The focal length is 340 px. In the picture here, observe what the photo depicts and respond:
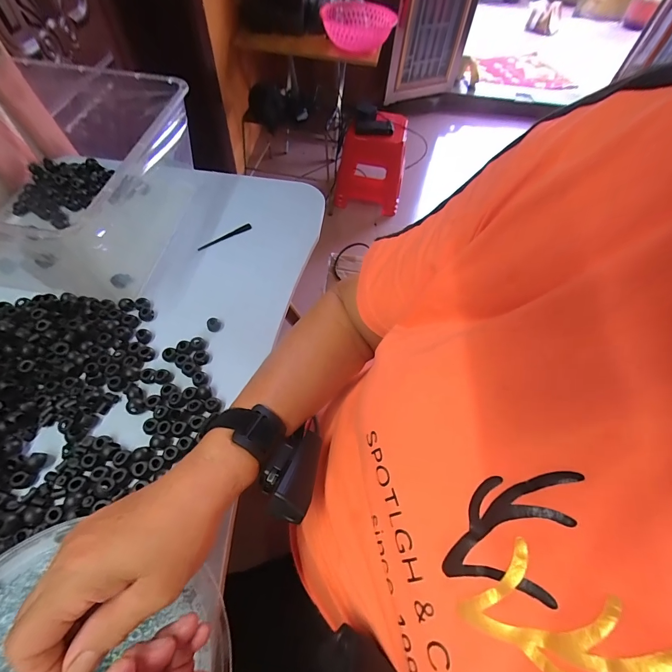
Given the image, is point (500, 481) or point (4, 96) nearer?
point (500, 481)

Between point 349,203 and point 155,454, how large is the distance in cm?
156.6

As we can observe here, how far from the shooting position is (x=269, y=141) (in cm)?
190.0

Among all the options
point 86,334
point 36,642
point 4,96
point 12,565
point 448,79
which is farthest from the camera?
point 448,79

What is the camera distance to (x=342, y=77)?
222.4 centimetres

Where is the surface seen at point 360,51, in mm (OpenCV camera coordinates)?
(107, -1223, 1470)

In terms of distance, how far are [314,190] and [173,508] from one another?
0.515m

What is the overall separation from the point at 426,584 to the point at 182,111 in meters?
0.604

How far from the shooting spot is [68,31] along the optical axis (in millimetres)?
910

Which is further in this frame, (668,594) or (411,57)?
(411,57)

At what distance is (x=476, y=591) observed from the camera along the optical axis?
0.158 m

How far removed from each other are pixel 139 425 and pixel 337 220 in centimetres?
159.8

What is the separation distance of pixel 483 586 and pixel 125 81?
676 millimetres

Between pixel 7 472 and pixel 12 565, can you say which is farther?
pixel 7 472

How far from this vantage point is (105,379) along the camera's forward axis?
1.275 feet

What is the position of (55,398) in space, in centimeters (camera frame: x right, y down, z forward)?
(-30.7, 6.8, 37.5)

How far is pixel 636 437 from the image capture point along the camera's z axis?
135 millimetres

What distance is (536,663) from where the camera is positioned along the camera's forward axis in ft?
0.464

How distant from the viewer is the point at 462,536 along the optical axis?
16.8 cm

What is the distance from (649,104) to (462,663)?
263 millimetres

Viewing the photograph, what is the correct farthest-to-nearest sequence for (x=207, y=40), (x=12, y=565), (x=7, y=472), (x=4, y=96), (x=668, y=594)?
1. (x=207, y=40)
2. (x=4, y=96)
3. (x=7, y=472)
4. (x=12, y=565)
5. (x=668, y=594)

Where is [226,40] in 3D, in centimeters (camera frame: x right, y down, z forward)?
(-53.0, -142.5, 164.9)

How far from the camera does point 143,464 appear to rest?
33.8 centimetres
